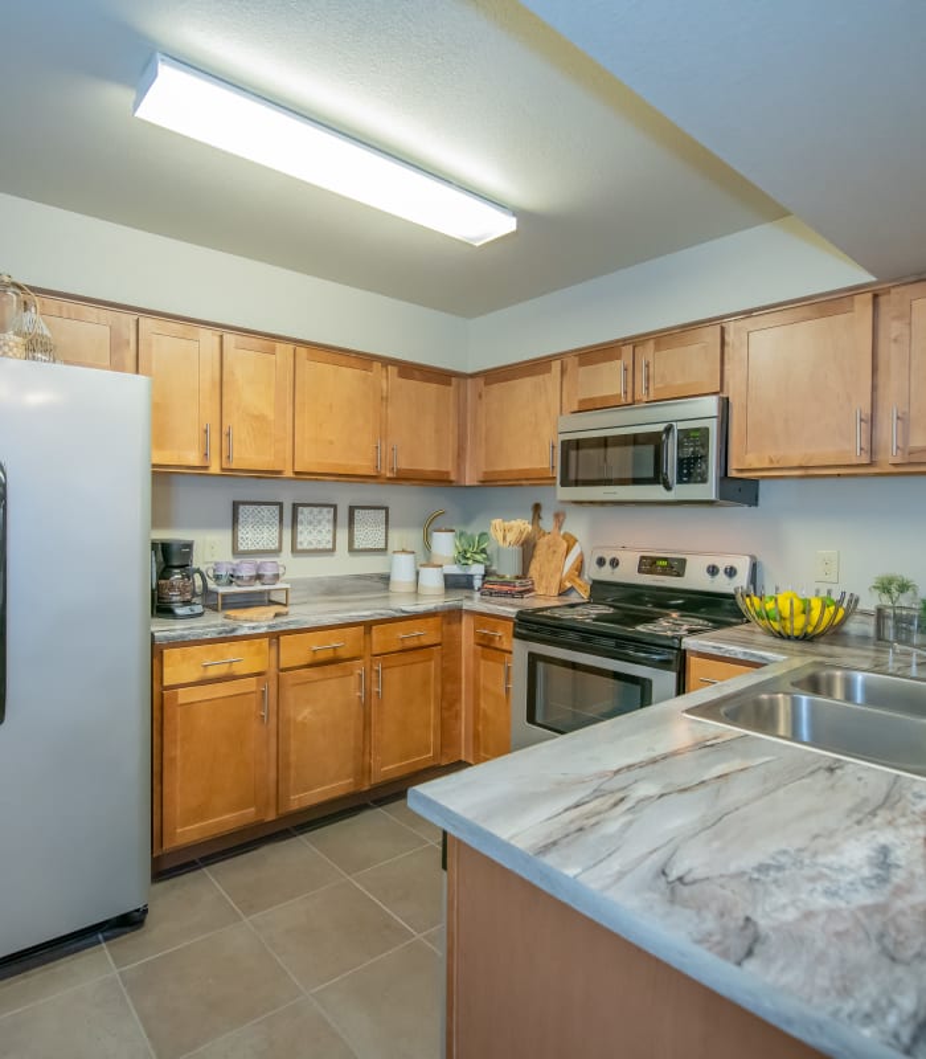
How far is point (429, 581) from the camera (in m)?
3.412
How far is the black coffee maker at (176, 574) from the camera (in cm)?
254.3
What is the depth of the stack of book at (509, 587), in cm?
331.1
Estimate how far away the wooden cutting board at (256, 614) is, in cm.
262.5
